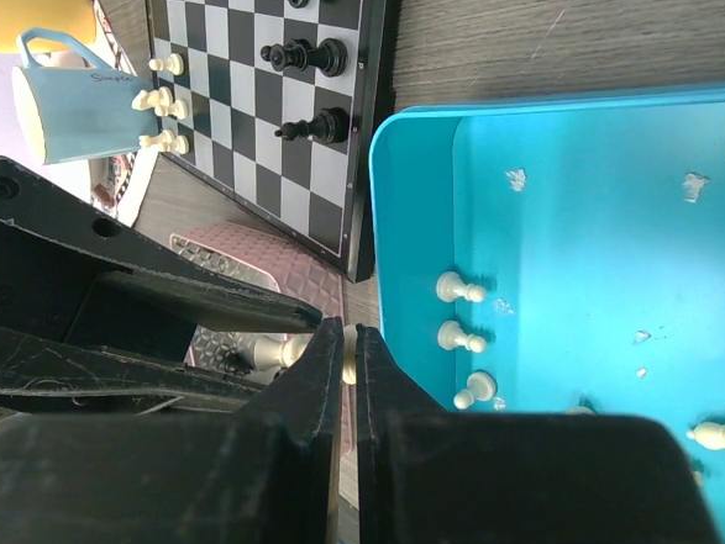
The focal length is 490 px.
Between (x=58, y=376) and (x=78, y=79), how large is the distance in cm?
36.1

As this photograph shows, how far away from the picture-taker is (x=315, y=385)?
0.09 metres

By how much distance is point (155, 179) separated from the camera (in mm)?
539

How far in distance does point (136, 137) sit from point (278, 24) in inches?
9.33

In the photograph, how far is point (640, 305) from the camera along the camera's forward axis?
0.19 meters

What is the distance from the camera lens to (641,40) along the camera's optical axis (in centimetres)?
16.7

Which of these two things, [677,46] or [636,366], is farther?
[636,366]

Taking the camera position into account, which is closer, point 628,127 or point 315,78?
point 628,127

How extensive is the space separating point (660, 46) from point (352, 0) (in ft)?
0.46

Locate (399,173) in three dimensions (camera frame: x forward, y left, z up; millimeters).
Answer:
(210, -16, 43)

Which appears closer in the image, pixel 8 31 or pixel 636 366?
pixel 636 366

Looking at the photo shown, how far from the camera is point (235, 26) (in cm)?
31.4

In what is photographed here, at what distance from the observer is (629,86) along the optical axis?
17.3 cm

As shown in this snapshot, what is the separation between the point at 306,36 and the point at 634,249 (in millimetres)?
199

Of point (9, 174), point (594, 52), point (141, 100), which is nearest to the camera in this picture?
point (9, 174)

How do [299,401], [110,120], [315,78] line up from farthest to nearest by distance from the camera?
1. [110,120]
2. [315,78]
3. [299,401]

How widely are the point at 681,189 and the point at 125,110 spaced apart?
1.433 ft

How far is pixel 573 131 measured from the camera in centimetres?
19.0

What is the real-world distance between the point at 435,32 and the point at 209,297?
160mm

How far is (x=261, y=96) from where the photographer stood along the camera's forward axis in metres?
0.32

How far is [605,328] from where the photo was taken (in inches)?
7.96

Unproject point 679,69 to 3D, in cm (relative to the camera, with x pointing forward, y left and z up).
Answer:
(16.1, -10.6, 6.8)

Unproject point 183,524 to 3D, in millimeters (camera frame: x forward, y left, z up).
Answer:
(30, 11, -16)
